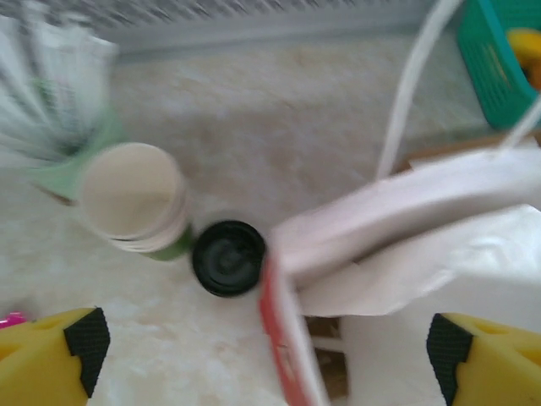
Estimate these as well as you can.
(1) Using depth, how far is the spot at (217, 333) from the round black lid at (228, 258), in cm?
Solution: Straight line: 8.7 cm.
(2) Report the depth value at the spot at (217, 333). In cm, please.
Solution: Close to 38.5 cm.
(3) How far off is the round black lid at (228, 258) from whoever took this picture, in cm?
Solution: The depth is 39.9 cm.
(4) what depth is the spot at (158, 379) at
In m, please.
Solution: Roughly 0.365 m from the viewpoint.
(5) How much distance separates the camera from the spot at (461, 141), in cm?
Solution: The depth is 49.8 cm.
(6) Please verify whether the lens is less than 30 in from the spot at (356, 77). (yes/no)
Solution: yes
